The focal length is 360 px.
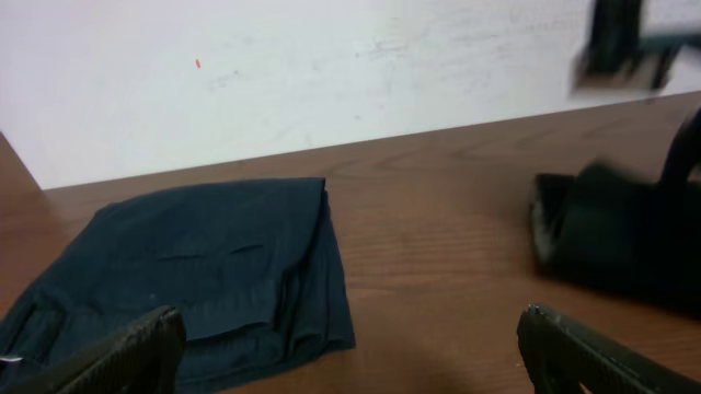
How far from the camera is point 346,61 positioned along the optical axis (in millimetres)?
536

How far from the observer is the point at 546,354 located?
0.275 ft

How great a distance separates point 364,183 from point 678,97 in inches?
21.78

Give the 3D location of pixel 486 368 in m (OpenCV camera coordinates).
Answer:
(0.093, 0.119, 0.245)

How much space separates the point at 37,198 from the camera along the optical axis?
1.940 feet

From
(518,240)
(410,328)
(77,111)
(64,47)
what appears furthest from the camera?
(77,111)

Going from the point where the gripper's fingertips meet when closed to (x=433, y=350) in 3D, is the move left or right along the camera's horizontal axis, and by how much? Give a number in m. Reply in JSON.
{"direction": "right", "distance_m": 0.060}

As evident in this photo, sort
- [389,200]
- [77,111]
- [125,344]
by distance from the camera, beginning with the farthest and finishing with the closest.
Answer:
[77,111], [389,200], [125,344]

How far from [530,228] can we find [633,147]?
241 millimetres

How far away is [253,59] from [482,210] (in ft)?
1.274

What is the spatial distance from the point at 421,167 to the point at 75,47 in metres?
0.523

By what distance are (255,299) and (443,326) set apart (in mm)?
146

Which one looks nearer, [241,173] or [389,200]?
[389,200]

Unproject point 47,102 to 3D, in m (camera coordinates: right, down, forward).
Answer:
(-0.472, -0.147, 0.542)

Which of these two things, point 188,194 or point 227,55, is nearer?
point 188,194

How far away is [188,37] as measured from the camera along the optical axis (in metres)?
0.506

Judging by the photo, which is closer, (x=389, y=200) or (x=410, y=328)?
(x=410, y=328)

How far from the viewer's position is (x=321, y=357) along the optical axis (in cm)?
27.0

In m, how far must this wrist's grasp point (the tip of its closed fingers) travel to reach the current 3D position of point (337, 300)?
0.205

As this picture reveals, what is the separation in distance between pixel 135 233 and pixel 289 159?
11.18 inches

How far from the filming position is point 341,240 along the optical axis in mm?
388

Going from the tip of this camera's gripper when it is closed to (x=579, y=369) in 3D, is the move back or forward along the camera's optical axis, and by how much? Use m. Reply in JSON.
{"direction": "back", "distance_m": 0.024}

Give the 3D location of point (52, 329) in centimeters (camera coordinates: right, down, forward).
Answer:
(-22.0, 9.7, 25.6)

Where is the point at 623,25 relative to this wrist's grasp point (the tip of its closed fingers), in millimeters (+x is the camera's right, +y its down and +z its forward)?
(137, -120, 81)

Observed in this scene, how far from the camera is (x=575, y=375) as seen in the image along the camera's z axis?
0.241 feet

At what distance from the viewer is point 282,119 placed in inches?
22.66

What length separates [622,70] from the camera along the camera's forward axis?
0.603 ft
